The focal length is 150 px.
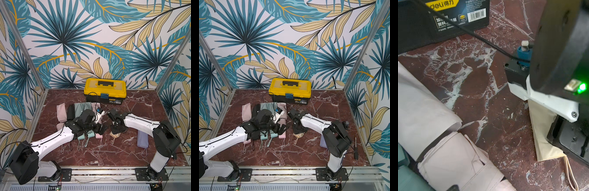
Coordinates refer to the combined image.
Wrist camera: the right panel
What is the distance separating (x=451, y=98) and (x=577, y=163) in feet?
0.845

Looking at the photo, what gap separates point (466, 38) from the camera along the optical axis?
0.366 m

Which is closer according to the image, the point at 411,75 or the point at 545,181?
the point at 545,181

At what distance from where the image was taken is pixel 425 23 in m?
0.304

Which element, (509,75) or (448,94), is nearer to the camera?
(509,75)

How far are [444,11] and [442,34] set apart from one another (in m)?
0.045

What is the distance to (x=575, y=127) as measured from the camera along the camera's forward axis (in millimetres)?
139

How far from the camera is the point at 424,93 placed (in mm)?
271

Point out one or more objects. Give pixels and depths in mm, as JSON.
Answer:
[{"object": "pink umbrella", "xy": [470, 169], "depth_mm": 206}]

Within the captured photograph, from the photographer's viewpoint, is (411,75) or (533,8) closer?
(411,75)

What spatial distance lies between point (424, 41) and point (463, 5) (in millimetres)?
100

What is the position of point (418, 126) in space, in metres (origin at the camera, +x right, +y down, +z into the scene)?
(-0.100, 0.042, 0.241)

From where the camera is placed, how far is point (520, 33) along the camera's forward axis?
384 mm

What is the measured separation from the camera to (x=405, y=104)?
0.256 meters

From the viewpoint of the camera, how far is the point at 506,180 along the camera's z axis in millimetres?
208

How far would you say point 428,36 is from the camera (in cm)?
32.7

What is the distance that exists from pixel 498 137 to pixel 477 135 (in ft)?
0.117

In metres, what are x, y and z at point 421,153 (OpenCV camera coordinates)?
(-0.092, 0.074, 0.227)
